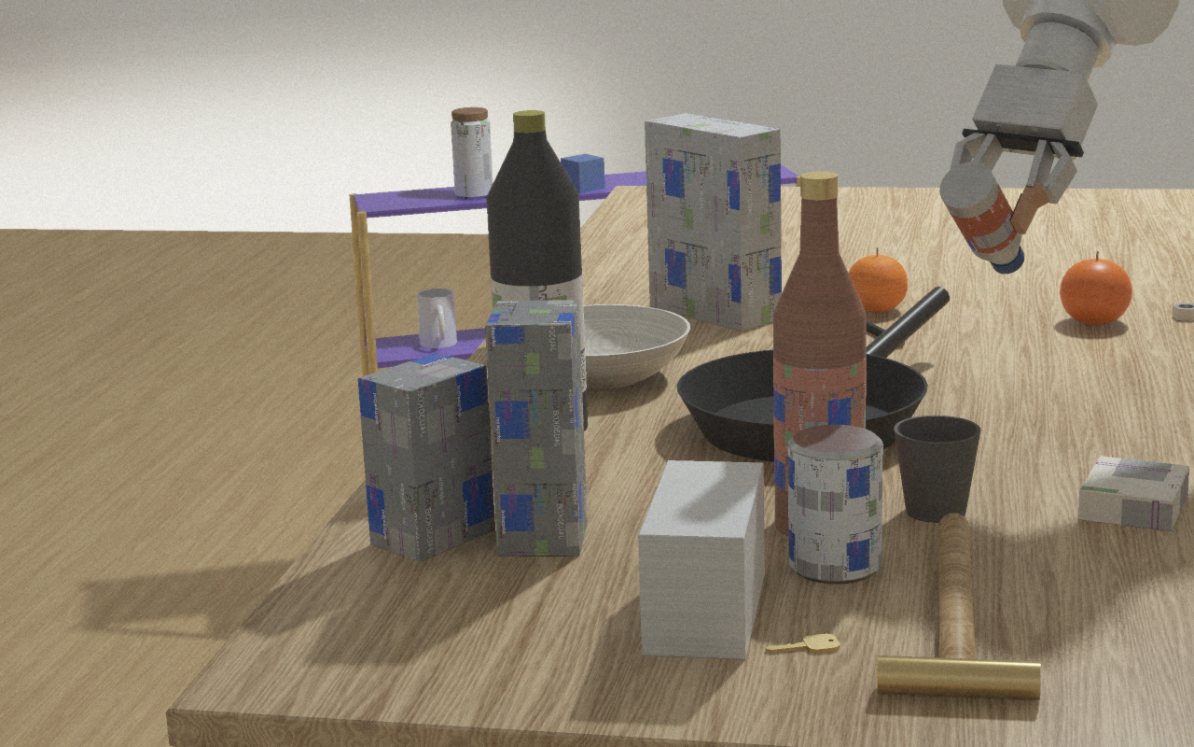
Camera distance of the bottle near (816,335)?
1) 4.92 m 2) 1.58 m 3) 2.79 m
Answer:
2) 1.58 m
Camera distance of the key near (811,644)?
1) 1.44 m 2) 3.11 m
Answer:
1) 1.44 m
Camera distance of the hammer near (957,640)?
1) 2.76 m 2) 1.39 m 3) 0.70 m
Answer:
2) 1.39 m
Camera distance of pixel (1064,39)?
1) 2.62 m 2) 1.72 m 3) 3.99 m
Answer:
2) 1.72 m
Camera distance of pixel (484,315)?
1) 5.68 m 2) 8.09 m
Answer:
1) 5.68 m
